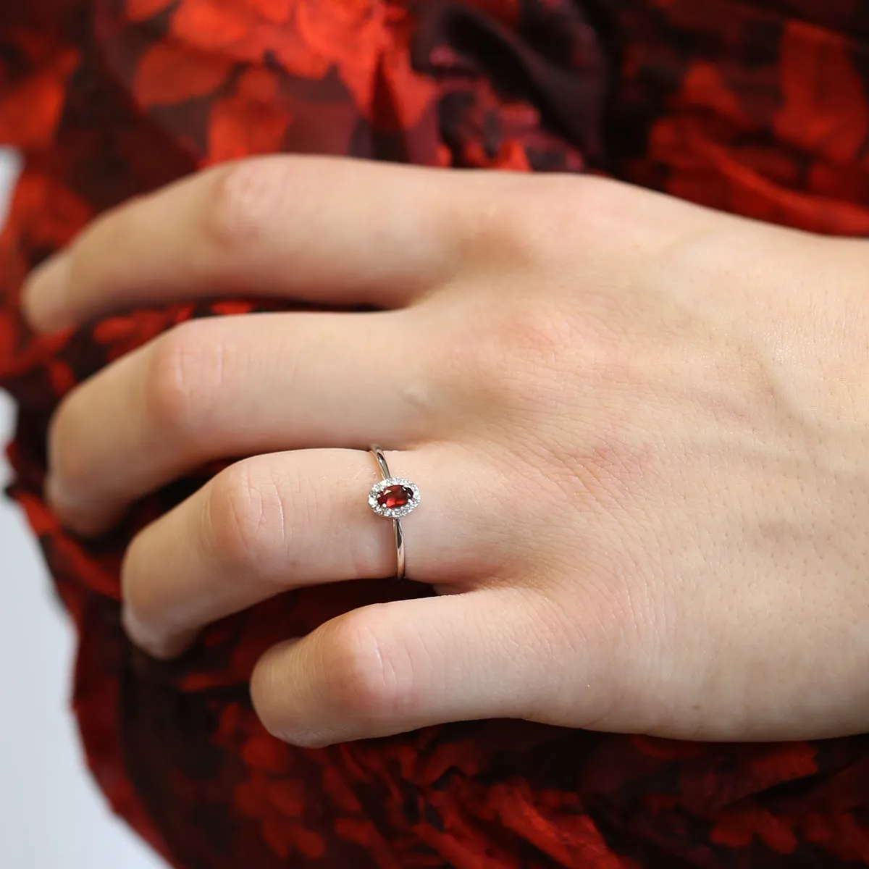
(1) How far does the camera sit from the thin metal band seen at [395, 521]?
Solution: 18.3 cm from the camera.
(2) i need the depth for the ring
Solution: Around 18.3 cm.
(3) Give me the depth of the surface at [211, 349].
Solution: The surface at [211, 349] sits about 19.6 cm away.
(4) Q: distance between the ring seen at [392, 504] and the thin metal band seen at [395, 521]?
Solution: Close to 0.2 cm.
